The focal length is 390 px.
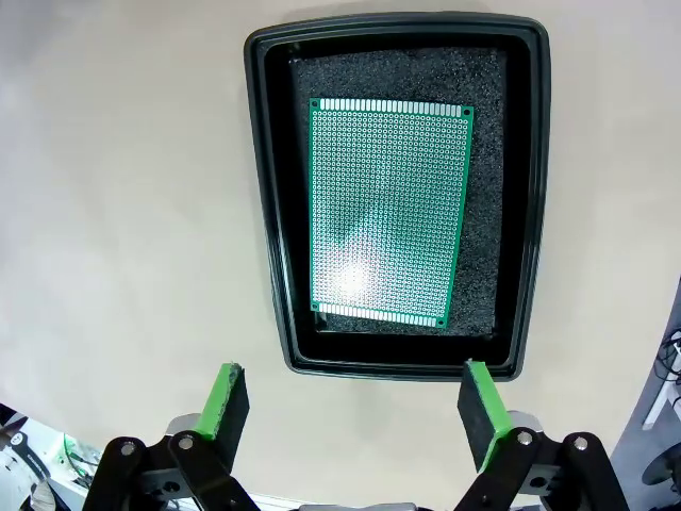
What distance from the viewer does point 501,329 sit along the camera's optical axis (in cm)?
20.5

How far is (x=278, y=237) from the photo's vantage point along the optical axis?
0.198 metres

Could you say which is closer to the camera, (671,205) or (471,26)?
(471,26)

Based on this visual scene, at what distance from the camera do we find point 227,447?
0.339ft

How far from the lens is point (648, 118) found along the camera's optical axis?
0.156m

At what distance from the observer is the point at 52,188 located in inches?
9.75

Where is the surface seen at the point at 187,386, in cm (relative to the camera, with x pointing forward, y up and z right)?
(29.7, -10.5, -13.1)

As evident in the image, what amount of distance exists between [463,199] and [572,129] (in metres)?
0.076

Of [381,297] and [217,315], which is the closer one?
[381,297]

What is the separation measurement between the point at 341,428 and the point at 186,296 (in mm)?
154

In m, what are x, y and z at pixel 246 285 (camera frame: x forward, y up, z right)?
(0.245, -0.014, -0.062)

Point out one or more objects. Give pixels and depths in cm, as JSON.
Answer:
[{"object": "green dotted PCB", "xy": [388, 211], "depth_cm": 19.6}, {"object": "shallow black tray", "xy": [273, 213], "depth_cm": 19.3}]

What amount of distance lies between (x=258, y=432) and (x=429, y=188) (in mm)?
245

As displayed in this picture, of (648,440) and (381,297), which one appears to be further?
(648,440)

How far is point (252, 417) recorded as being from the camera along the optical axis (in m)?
0.295

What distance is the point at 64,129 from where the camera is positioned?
0.225 m

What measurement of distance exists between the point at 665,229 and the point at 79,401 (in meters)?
0.575

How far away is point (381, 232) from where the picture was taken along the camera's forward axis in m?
0.201
